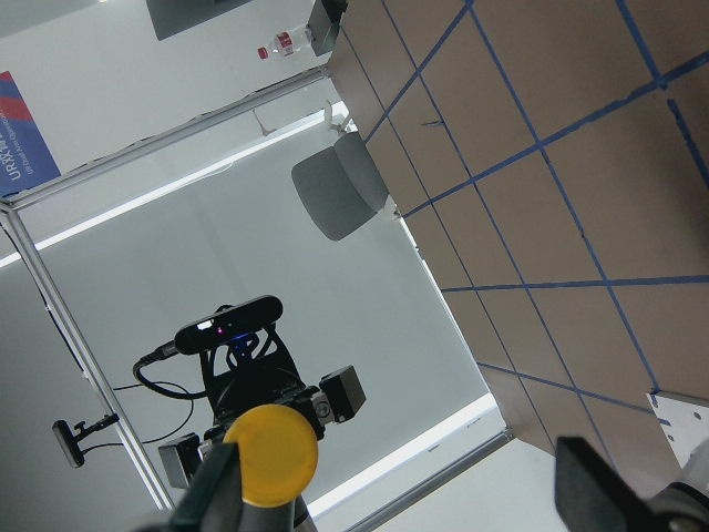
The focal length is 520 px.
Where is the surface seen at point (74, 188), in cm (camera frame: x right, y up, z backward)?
(-76.3, 20.9, -139.1)

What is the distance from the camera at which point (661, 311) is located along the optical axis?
0.724 metres

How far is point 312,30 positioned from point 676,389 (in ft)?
4.005

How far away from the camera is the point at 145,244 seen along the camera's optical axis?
7.931 feet

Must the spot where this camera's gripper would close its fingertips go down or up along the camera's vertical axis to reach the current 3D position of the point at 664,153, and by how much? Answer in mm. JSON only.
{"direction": "up", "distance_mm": 188}

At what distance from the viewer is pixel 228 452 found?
137mm

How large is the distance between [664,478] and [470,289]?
56.3 cm

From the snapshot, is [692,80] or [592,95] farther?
[592,95]

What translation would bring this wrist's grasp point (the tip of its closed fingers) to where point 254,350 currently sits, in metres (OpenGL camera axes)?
(-0.094, -0.010, -0.252)

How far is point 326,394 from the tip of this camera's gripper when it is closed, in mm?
159

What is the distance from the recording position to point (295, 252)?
2548 millimetres

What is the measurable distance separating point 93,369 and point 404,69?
1027 millimetres

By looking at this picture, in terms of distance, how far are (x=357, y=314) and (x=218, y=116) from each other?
4.597ft

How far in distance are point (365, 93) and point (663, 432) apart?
3.209ft

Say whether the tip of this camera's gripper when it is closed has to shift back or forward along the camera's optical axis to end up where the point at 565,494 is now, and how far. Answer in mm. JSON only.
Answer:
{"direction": "back", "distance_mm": 21}

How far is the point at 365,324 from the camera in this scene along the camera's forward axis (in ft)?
8.540

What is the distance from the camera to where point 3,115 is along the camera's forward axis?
2.283 metres

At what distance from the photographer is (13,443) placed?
2254 mm

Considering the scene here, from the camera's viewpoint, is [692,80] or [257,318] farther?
[692,80]

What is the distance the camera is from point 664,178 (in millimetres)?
613

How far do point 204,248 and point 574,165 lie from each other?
2.015 m

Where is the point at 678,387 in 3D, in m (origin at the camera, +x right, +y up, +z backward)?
(0.481, -0.181, -0.767)

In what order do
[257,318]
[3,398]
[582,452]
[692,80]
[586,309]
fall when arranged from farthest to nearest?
[3,398] > [586,309] > [692,80] > [257,318] > [582,452]

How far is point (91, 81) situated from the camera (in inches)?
93.07

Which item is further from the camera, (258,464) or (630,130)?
(630,130)

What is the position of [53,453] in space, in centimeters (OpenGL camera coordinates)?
(-134.9, -83.6, -228.1)

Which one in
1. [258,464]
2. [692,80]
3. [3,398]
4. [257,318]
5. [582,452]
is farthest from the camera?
[3,398]
